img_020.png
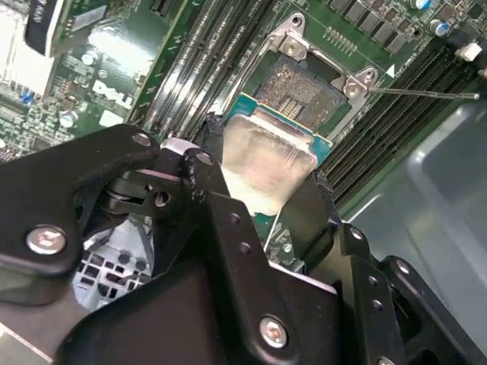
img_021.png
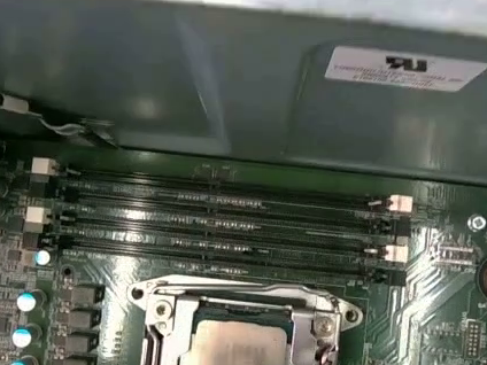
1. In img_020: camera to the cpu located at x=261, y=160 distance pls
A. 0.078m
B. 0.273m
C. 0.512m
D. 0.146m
D
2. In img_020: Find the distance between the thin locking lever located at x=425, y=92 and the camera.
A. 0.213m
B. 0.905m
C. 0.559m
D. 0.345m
A
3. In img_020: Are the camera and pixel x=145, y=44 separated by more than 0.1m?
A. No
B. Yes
B
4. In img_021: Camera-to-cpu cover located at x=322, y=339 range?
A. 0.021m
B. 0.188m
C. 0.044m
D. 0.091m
B
